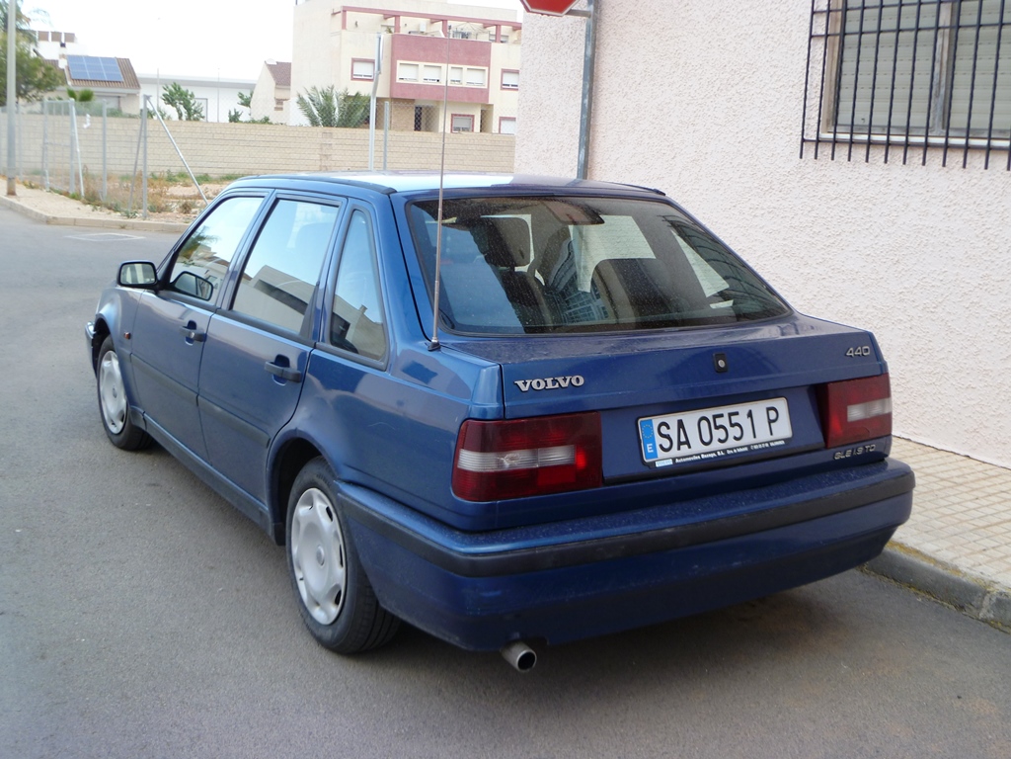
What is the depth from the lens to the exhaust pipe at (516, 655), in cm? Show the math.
Edge pixels: (507, 644), (532, 669)
Actual span parallel to the image plane ~ 8.4 cm
Apparent span = sqrt((532 - 507)**2 + (669 - 644)**2) = 35 px
Focal length ~ 990 px
Distance from the camera = focal length * actual span / apparent span = 990 * 8.4 / 35 = 237.6 cm
